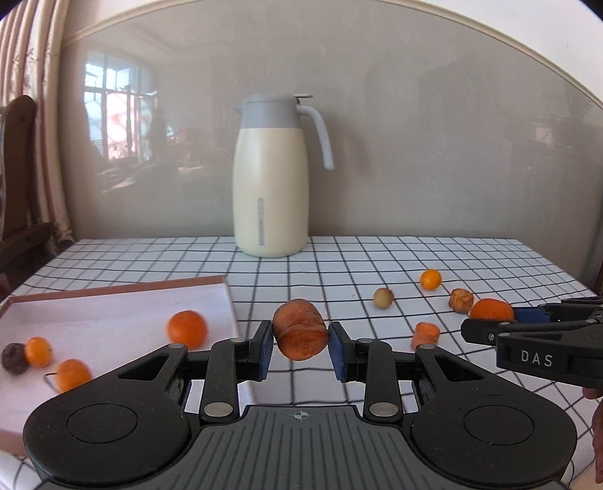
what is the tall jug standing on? it's standing on the table with the white checked top.
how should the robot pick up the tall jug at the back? grip it firmly by its handle and keep it upright in case there's liquid inside.
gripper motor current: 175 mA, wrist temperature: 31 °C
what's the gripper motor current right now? 175 mA
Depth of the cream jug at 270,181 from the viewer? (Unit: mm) 423 mm
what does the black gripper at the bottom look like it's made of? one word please plastic
